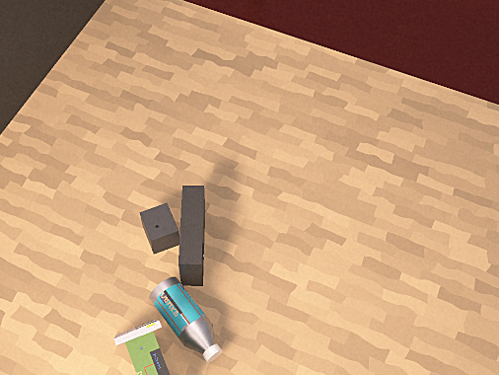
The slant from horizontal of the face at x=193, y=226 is 0°.
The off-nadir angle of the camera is 30°.
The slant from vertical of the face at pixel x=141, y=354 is 90°.
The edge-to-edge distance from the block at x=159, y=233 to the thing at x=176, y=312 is 0.071 m.
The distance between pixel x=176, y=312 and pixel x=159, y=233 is 0.145 m.
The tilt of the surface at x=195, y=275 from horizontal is 90°.
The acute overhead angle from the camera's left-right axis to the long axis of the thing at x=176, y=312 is 51°.
